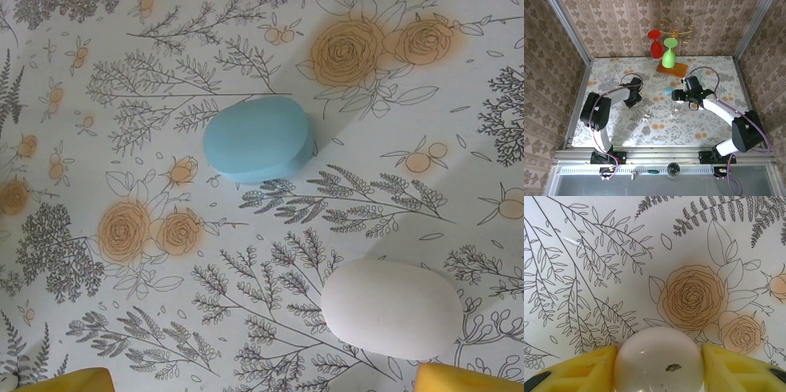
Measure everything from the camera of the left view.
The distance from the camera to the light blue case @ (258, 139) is 19.9 cm.
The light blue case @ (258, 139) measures 5.9 cm across.
